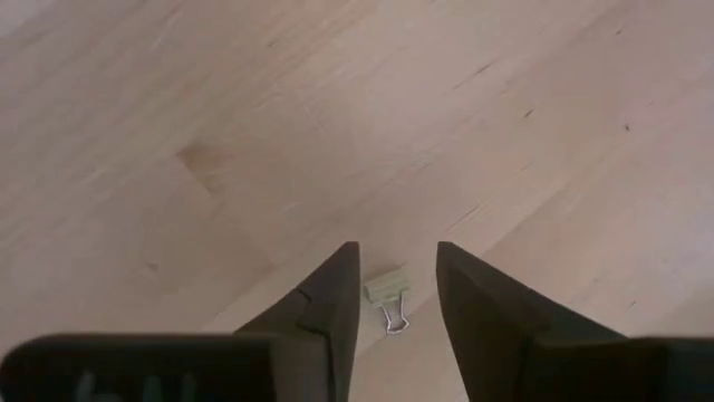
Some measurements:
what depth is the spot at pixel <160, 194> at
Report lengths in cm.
About 10.9 cm.

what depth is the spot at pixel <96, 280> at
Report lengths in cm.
About 11.0 cm.

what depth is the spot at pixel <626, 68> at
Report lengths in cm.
About 13.8 cm.

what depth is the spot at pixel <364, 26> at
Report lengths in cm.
About 11.2 cm.

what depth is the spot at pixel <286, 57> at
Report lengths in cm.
About 10.9 cm.

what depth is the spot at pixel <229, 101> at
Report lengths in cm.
About 10.8 cm.

